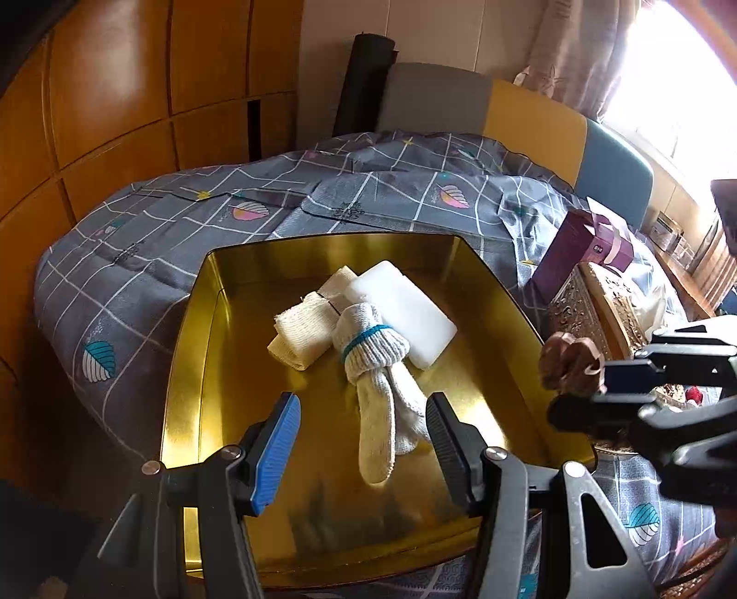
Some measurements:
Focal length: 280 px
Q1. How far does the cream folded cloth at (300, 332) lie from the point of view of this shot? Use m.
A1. 0.217

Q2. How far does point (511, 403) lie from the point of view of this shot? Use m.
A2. 0.220

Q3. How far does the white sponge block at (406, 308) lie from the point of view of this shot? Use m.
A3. 0.243

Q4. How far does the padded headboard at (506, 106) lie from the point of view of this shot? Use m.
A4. 0.672

